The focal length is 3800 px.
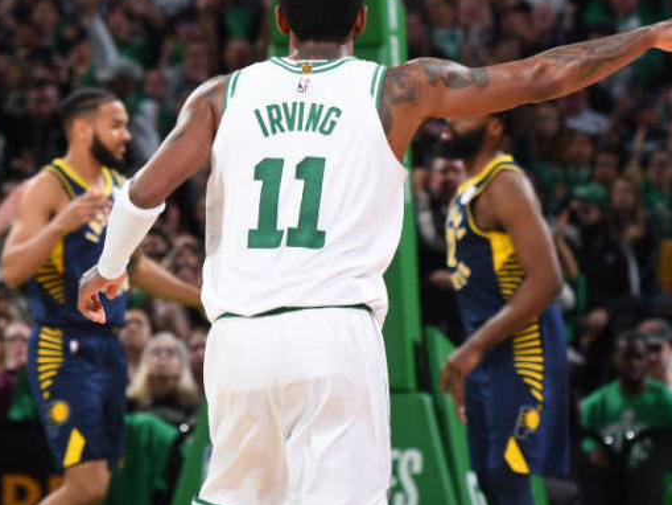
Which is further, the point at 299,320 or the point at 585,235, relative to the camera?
the point at 585,235

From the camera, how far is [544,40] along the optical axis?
102 feet

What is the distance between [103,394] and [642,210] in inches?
434

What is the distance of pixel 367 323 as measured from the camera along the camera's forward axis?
35.4ft

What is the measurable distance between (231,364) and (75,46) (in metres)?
21.4

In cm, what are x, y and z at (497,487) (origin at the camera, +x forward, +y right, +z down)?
(1635, 69, 101)

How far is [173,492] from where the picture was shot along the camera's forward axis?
21664 mm

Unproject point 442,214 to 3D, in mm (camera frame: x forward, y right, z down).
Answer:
(24381, 686, -241)

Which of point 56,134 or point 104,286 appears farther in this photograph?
point 56,134

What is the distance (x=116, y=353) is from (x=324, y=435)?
21.1 feet

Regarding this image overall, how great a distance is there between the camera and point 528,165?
29150 millimetres

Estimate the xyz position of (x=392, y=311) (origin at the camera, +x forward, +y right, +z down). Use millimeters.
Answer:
(18773, 280, 290)

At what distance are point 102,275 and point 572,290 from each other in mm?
14420

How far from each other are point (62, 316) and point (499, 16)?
15339 millimetres

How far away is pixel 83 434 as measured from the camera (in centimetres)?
1645

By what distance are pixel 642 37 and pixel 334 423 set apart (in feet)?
4.71

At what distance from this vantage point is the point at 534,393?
16.4 meters

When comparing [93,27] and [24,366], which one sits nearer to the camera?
[24,366]

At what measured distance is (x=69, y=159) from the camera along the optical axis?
56.7 ft

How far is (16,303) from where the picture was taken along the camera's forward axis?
26.1m

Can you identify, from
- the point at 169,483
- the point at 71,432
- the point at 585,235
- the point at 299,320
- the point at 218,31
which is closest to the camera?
the point at 299,320

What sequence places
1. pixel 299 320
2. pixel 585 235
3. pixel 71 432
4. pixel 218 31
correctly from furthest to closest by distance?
pixel 218 31 → pixel 585 235 → pixel 71 432 → pixel 299 320

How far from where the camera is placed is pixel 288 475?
10615mm
